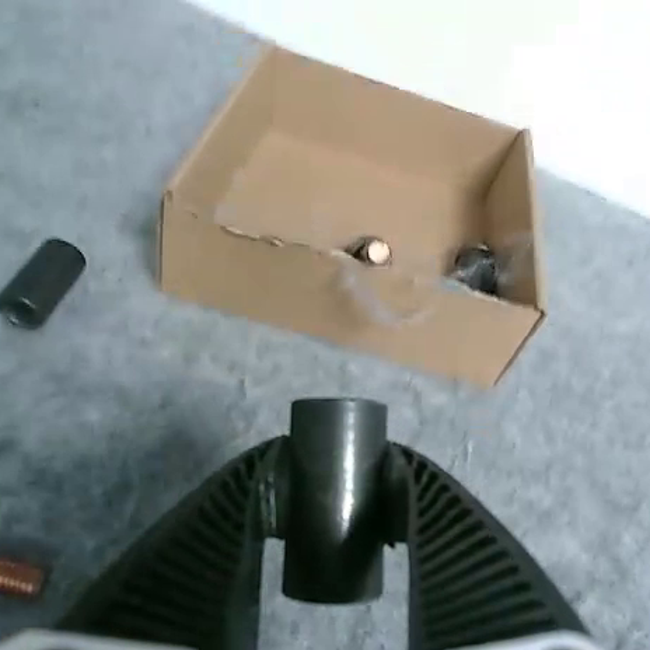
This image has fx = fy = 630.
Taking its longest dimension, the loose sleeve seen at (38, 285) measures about 0.038 meters.
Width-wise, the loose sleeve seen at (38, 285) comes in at 0.018 meters.
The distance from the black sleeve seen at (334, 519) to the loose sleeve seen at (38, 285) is 0.170 meters.
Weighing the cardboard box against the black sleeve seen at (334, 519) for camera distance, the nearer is the black sleeve.
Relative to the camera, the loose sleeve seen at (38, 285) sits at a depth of 0.230 meters.
